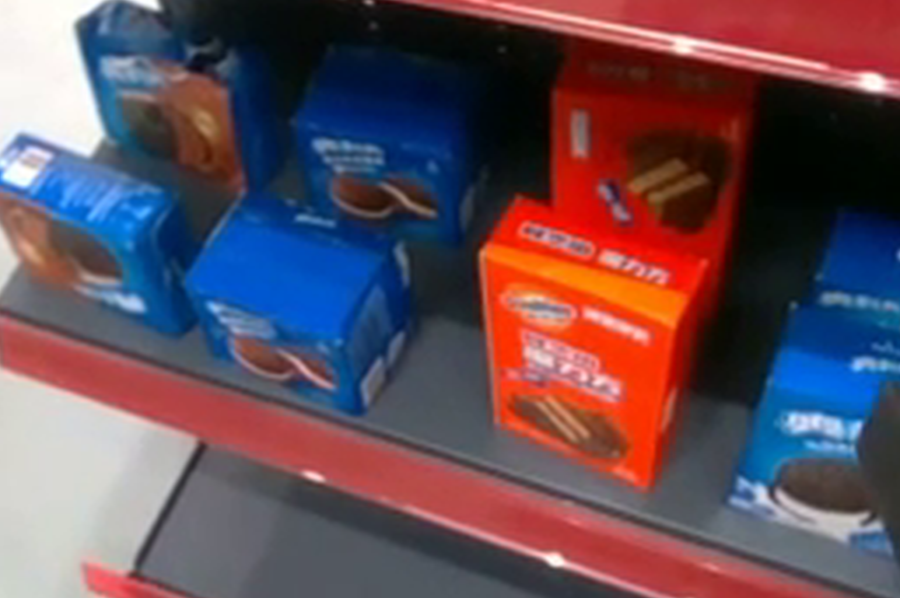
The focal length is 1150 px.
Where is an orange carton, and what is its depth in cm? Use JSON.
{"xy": [593, 295], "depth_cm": 53.7}
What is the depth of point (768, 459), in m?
0.601
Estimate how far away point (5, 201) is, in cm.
77.5
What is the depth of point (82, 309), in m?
0.820
